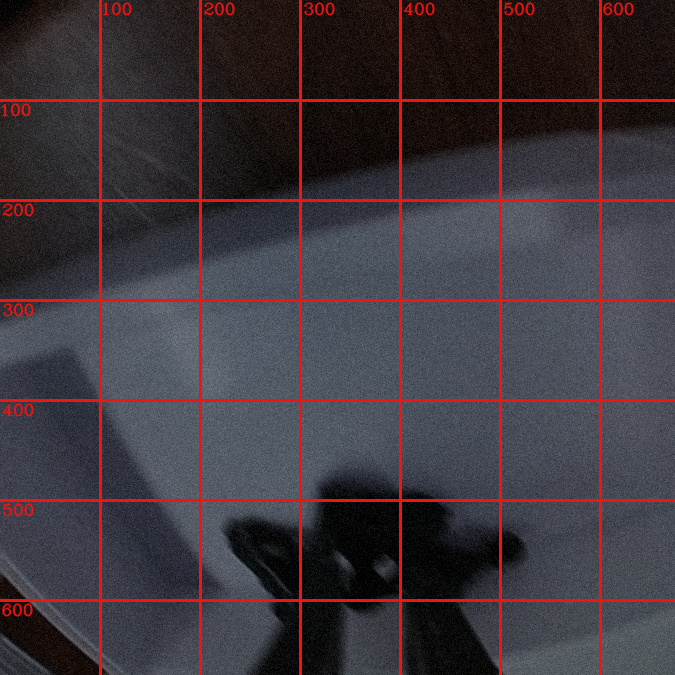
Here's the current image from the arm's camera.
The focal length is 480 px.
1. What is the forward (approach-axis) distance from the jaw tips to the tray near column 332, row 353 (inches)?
Along the tool axis, the tray near column 332, row 353 sits beyond the tool tip by 0.8 inches.
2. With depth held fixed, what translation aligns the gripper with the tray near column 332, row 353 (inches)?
For the TCP to aim directly at the tray near column 332, row 353, the required in-plane correction is 0.3 inches to the left and 1.8 inches up.
